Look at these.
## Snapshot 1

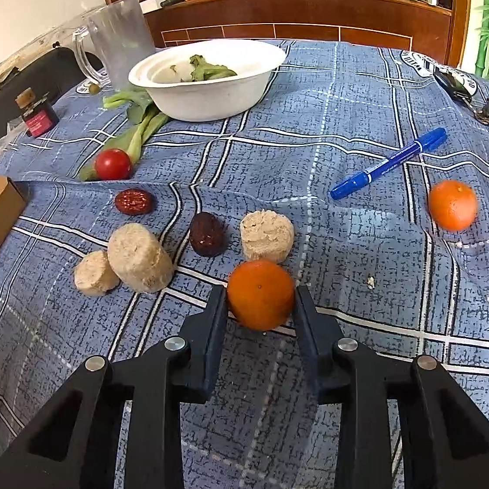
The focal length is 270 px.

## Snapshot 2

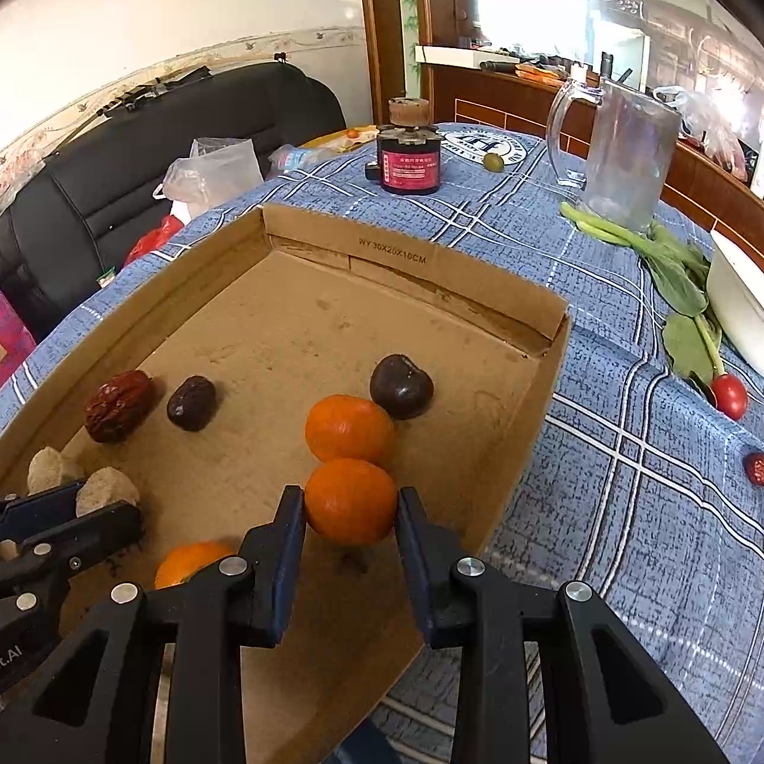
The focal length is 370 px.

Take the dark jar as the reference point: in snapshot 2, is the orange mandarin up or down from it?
Down

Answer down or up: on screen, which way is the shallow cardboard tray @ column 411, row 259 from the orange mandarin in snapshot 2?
Up

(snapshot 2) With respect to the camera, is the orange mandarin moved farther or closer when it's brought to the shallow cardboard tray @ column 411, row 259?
Farther

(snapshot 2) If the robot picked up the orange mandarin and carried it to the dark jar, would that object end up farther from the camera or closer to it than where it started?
Farther

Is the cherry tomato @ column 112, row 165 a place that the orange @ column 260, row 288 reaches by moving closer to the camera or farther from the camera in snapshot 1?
Farther

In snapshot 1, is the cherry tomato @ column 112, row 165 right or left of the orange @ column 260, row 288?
Left

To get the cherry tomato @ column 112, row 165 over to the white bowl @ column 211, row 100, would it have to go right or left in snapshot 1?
Right

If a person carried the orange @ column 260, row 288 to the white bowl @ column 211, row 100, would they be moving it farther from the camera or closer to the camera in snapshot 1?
Farther

